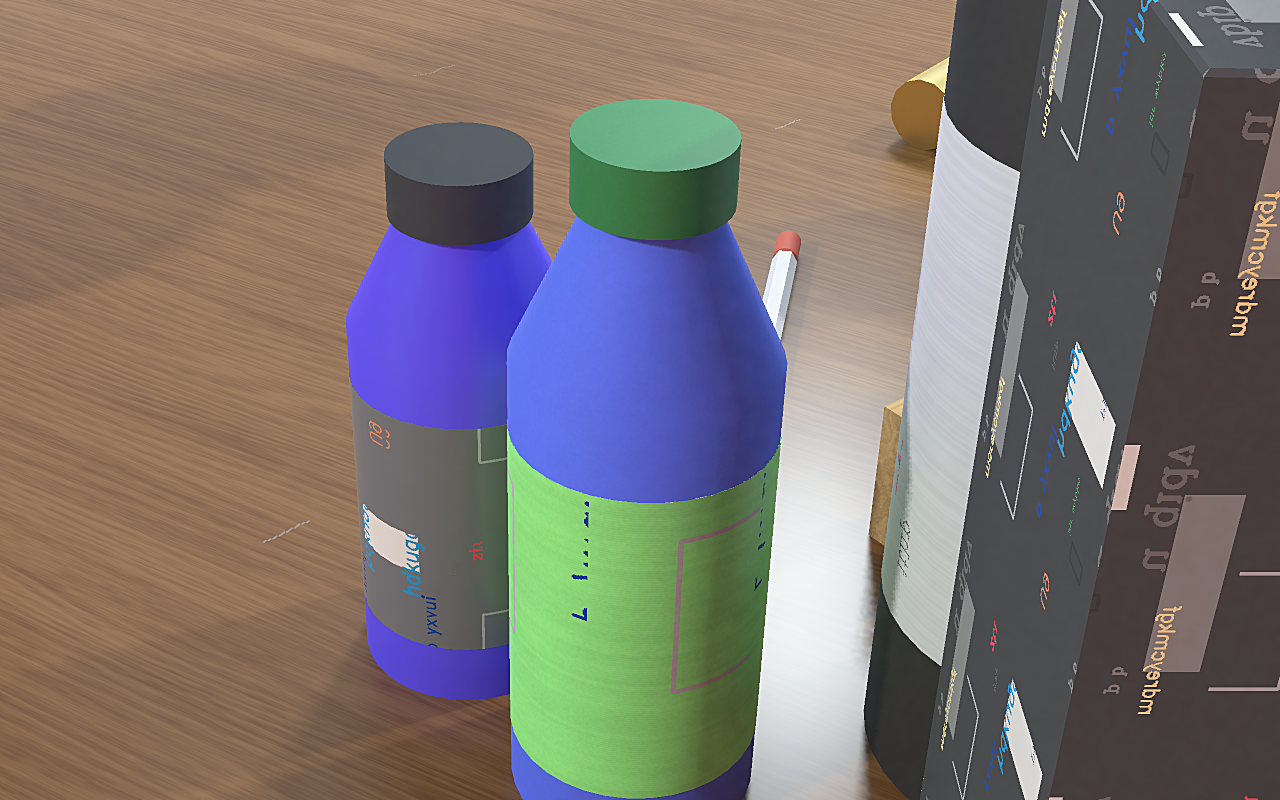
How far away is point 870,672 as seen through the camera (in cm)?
40.0

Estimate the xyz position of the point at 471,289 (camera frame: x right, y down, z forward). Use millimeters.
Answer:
(-34, -22, 360)

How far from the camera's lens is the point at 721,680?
355 mm

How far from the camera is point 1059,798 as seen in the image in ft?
0.871

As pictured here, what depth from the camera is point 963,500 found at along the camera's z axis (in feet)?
1.122

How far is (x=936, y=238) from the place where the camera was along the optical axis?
1.091 ft

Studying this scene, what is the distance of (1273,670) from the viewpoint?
0.830ft

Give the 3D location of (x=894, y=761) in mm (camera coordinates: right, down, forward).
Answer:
(55, 78, 388)

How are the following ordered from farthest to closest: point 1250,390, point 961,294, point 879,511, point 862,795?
point 879,511, point 862,795, point 961,294, point 1250,390

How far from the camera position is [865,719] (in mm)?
405

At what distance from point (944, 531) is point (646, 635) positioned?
2.42 inches

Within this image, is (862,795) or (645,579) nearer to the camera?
(645,579)

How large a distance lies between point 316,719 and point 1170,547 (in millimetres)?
223

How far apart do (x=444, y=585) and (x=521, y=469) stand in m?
0.065

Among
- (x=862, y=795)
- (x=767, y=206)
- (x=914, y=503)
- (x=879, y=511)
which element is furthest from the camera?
(x=767, y=206)

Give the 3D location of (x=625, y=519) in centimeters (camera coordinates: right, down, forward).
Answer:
(-0.3, 2.2, 32.7)

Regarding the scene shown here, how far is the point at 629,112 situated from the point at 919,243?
29.8cm

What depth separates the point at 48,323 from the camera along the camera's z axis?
54.2 centimetres

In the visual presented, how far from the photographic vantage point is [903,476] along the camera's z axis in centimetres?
36.3

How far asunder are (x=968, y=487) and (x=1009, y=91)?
0.258 feet

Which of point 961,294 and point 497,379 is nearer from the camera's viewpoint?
point 961,294

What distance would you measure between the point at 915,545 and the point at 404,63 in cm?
42.2
